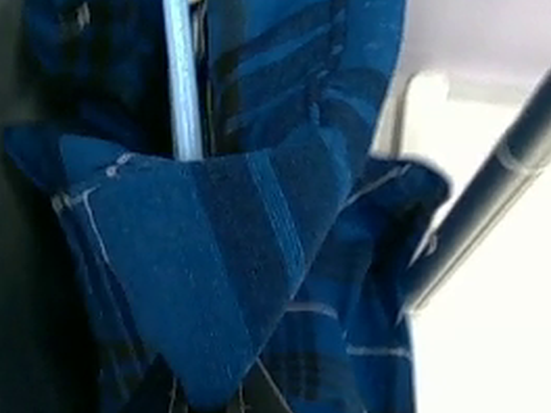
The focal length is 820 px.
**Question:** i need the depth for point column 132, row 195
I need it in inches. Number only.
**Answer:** 4.8

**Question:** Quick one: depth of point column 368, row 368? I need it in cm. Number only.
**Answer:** 51.7

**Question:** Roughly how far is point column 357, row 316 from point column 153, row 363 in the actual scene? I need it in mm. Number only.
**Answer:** 419

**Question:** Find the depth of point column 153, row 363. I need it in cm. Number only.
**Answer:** 12.0

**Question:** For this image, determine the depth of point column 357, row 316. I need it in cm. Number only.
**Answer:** 53.0

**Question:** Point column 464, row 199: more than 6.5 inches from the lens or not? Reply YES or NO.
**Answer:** YES.

